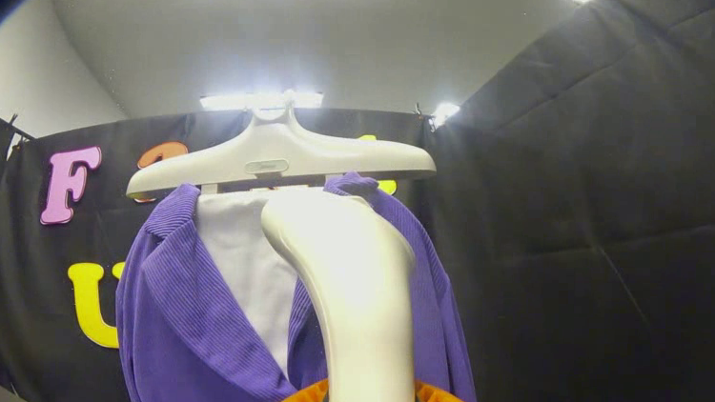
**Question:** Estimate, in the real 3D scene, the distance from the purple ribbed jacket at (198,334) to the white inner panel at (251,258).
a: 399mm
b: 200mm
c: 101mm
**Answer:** c

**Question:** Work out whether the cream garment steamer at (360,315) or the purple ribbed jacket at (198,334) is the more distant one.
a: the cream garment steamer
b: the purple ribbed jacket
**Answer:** b

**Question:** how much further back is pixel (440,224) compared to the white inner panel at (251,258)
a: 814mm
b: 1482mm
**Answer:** a

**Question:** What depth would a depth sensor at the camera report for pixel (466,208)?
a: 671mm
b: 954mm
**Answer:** b

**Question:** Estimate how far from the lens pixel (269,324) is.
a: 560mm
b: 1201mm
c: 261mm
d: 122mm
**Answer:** c

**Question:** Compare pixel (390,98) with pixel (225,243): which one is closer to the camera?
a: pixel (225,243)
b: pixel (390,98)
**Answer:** a

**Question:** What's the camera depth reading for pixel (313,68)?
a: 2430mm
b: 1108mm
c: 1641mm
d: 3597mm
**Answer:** a

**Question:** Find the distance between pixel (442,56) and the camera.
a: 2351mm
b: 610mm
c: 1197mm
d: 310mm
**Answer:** a

